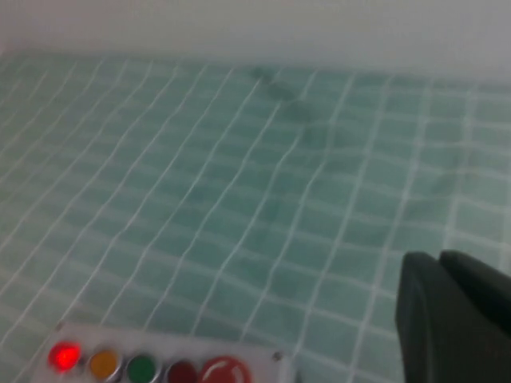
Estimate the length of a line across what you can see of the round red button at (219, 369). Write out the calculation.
Actual size: about 3.3 cm
Edges: (202, 369), (248, 369)
Size in pixels = 248 - 202 = 46 px
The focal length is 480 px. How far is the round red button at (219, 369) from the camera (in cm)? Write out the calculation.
Depth = focal length * actual size / size in pixels = 480 * 3.3 / 46 = 34.4 cm
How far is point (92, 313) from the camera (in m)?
0.497
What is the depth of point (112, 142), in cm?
67.4
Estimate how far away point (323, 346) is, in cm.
41.1
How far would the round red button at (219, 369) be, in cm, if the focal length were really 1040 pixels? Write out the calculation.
Depth = focal length * actual size / size in pixels = 1040 * 3.3 / 46 = 74.6 cm
